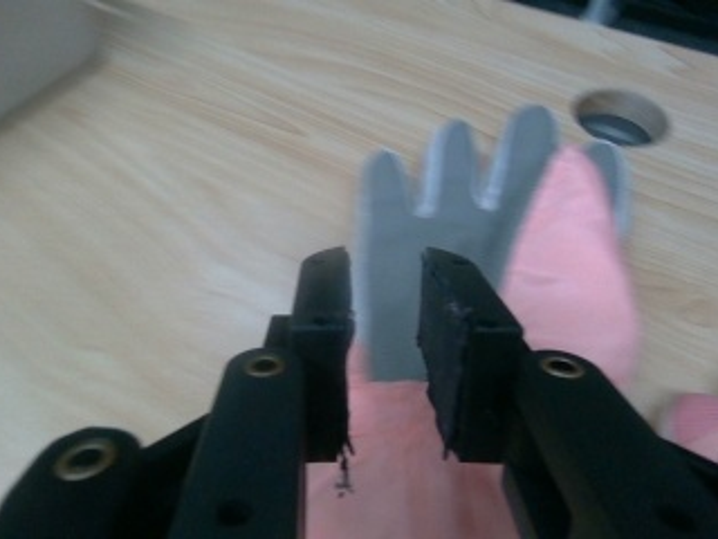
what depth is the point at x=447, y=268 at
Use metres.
Estimated at 0.097 metres.
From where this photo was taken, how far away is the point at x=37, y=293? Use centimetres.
The camera is 21.2 centimetres from the point at x=37, y=293.
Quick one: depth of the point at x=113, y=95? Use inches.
The point at x=113, y=95 sits about 11.6 inches away.
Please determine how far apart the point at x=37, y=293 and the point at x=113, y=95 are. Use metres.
~0.145 metres
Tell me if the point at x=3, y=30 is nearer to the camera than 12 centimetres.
no
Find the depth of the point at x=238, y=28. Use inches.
Approximately 13.2 inches.
